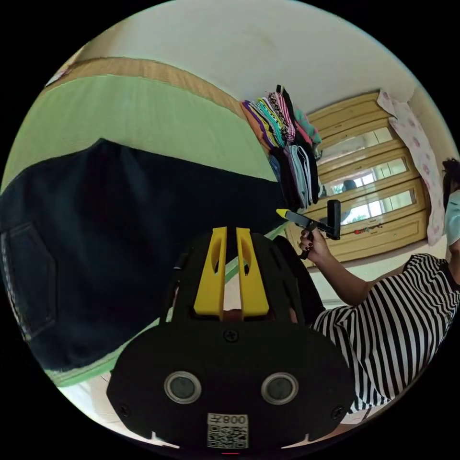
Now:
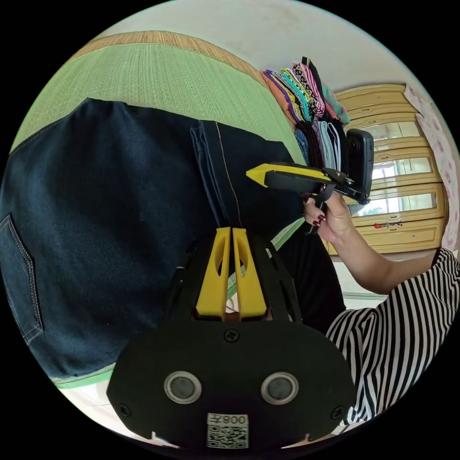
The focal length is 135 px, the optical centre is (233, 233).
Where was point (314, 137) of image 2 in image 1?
[286, 160]
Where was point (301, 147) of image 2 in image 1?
[274, 171]
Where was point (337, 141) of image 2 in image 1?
[306, 162]
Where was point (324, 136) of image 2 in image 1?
[294, 158]
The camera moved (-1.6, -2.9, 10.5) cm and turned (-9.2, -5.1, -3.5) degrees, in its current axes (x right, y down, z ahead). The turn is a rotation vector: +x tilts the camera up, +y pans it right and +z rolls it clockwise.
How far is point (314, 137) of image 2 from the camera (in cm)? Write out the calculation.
Match in image 1: (286, 160)
Lens distortion: too large to triangulate
Estimated depth ≈ 61.5 cm
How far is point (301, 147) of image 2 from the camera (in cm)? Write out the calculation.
Match in image 1: (274, 171)
Lens distortion: too large to triangulate
Estimated depth ≈ 68.6 cm
